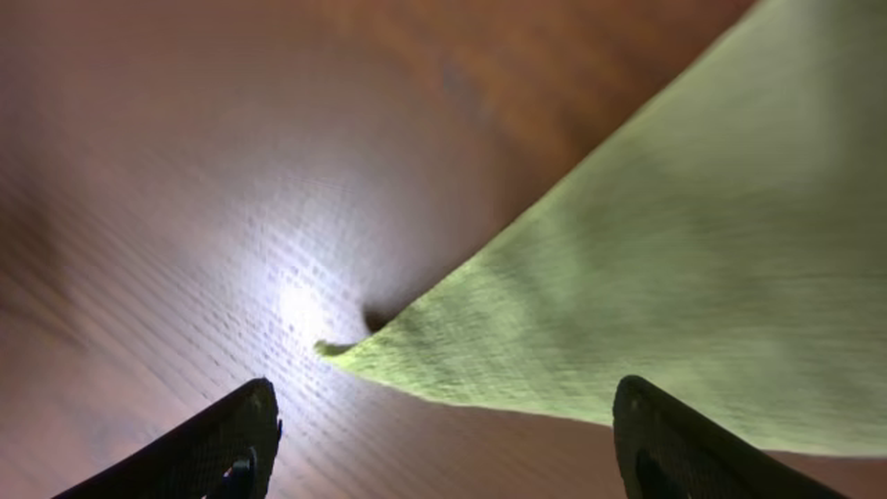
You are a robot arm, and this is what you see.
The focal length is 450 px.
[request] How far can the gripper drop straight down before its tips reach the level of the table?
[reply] ~8 cm
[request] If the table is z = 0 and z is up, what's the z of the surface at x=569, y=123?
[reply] ~0 cm
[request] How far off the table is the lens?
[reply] ~17 cm
